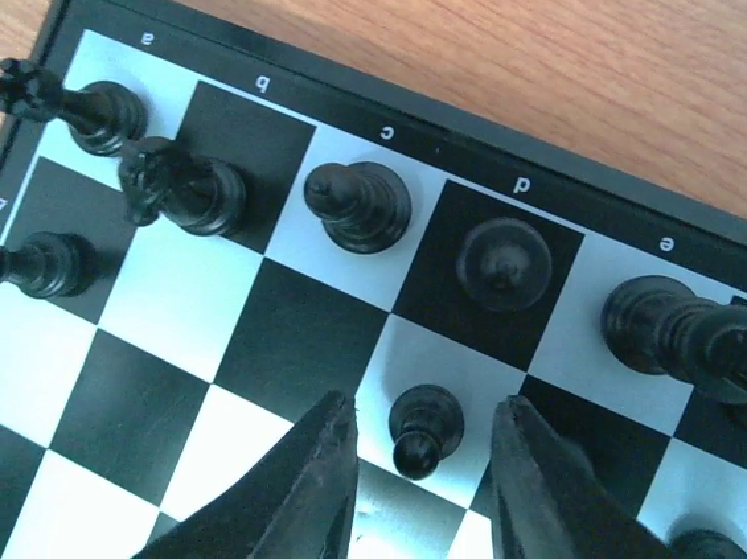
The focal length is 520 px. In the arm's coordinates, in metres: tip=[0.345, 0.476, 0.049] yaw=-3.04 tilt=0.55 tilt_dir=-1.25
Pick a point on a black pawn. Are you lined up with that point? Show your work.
Black pawn: pixel (426, 431)
Where the gripper would land: (435, 404)
Gap right in the image ≈ -0.002 m
Gap up in the image ≈ -0.005 m
Image right, in the arm's axes = (cos(yaw), sin(yaw)) = (cos(-3.04), sin(-3.04)) = (-0.995, -0.101)
Image up, in the arm's axes = (-sin(yaw), cos(yaw)) = (0.101, -0.995)
Move = gap right × image right + gap up × image up = -0.002 × (-0.995, -0.101) + (-0.005) × (0.101, -0.995) = (0.001, 0.005) m
Goal = tip + move = (0.345, 0.476) + (0.001, 0.005) = (0.346, 0.481) m
Length of the move = √(0.001² + 0.005²) = 0.005 m
Lined up (within 0.02 m)? 0.005 < 0.02, so yes
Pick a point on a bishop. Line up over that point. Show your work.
Bishop: pixel (357, 205)
Where the gripper would land: (435, 404)
Gap right in the image ≈ -0.010 m
Gap up in the image ≈ 0.037 m
Image right, in the arm's axes = (cos(yaw), sin(yaw)) = (cos(-3.04), sin(-3.04)) = (-0.995, -0.101)
Image up, in the arm's axes = (-sin(yaw), cos(yaw)) = (0.101, -0.995)
Move = gap right × image right + gap up × image up = -0.010 × (-0.995, -0.101) + 0.037 × (0.101, -0.995) = (0.014, -0.036) m
Goal = tip + move = (0.345, 0.476) + (0.014, -0.036) = (0.359, 0.440) m
Length of the move = √(0.014² + (-0.036)²) = 0.039 m
Lined up to begin with (within 0.02 m)? 0.039 ≥ 0.02, so no
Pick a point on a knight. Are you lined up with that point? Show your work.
Knight: pixel (185, 189)
Where the gripper would land: (435, 404)
Gap right in the image ≈ -0.047 m
Gap up in the image ≈ 0.042 m
Image right, in the arm's axes = (cos(yaw), sin(yaw)) = (cos(-3.04), sin(-3.04)) = (-0.995, -0.101)
Image up, in the arm's axes = (-sin(yaw), cos(yaw)) = (0.101, -0.995)
Move = gap right × image right + gap up × image up = -0.047 × (-0.995, -0.101) + 0.042 × (0.101, -0.995) = (0.051, -0.037) m
Goal = tip + move = (0.345, 0.476) + (0.051, -0.037) = (0.396, 0.439) m
Length of the move = √(0.051² + (-0.037)²) = 0.063 m
Lined up (within 0.02 m)? 0.063 ≥ 0.02, so no
